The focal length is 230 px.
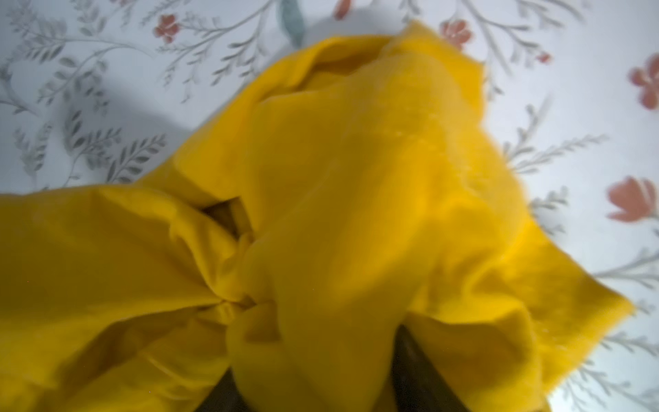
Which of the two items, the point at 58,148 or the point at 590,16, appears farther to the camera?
the point at 58,148

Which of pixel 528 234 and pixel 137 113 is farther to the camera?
pixel 137 113

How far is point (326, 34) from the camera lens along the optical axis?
0.106m

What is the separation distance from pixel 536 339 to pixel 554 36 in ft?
0.347

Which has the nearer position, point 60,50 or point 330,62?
point 330,62

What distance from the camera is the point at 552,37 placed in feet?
0.287

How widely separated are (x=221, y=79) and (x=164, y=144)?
1.84 inches

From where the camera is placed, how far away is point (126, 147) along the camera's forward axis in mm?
133

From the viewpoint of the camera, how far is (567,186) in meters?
0.089

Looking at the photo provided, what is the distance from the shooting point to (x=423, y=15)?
0.317ft

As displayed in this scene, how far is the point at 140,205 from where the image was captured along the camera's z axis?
0.104 metres

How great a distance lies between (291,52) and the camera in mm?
110

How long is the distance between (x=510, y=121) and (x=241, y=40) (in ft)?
0.416

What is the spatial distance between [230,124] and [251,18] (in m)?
0.053

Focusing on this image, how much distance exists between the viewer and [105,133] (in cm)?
13.6

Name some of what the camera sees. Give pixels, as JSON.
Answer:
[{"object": "cloth", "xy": [339, 214]}]

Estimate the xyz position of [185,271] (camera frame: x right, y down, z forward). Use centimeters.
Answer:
(-6.4, 2.8, 10.3)

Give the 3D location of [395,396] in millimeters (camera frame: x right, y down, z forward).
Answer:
(20, 54, 70)
